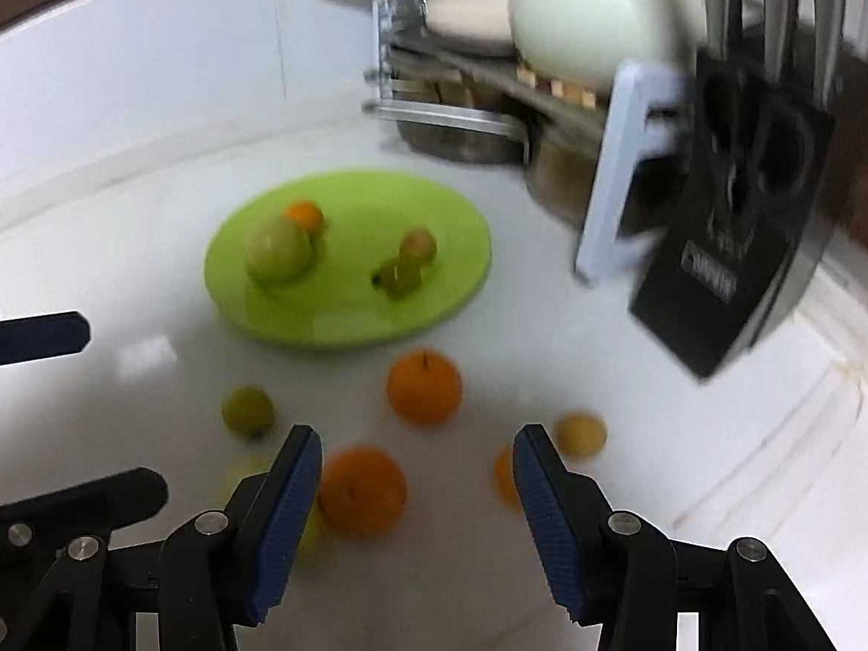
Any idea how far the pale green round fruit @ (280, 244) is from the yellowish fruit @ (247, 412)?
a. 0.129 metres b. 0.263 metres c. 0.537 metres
a
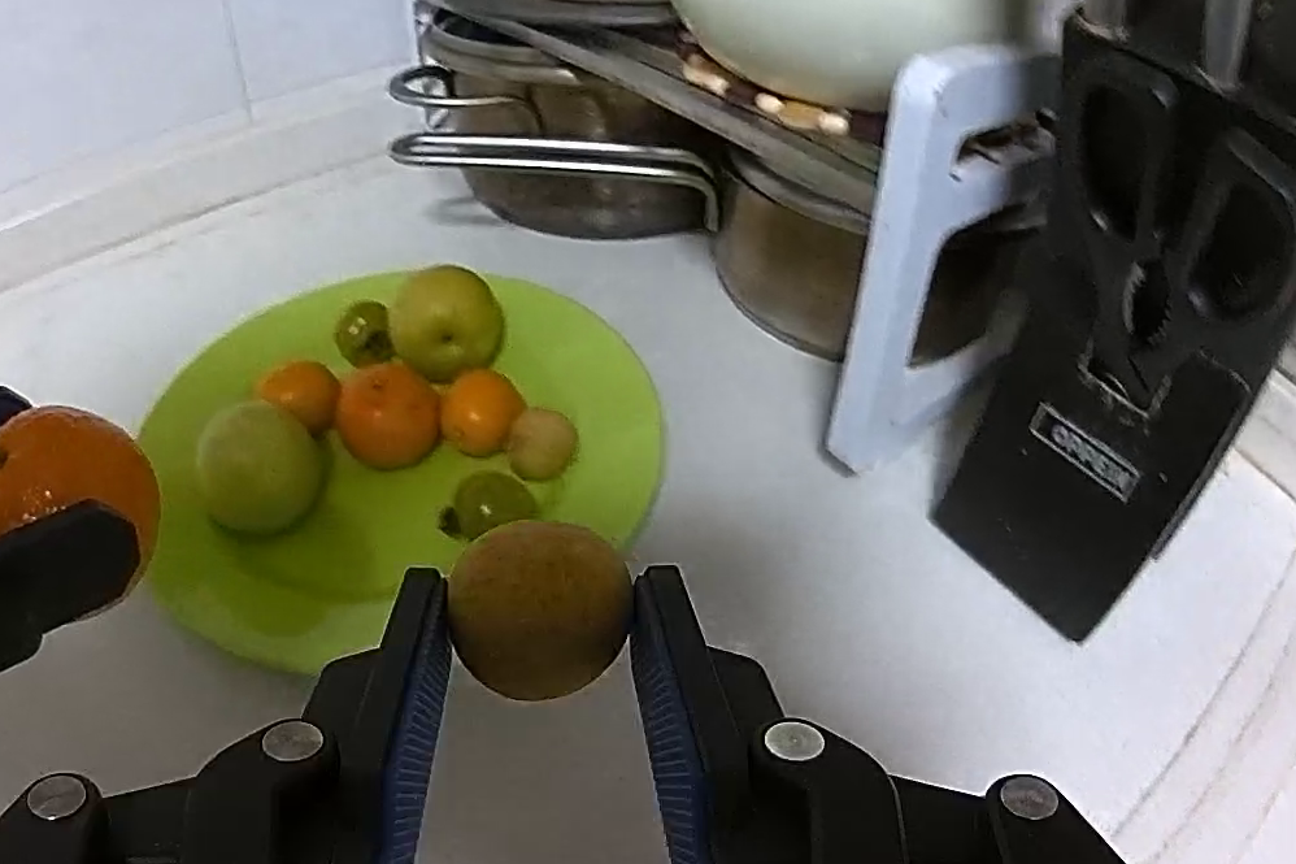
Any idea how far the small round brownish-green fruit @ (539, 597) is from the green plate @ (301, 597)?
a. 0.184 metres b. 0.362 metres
a
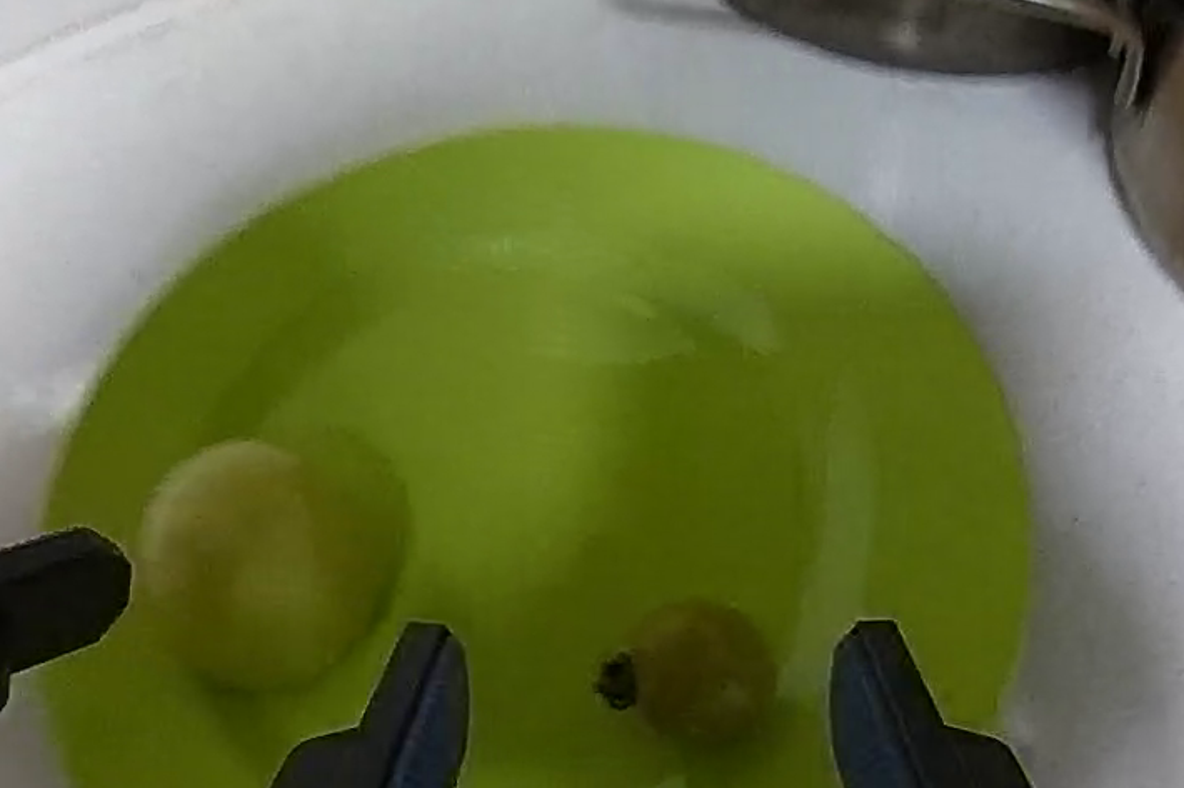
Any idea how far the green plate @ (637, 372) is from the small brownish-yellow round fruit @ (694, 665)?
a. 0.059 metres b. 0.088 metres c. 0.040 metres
b
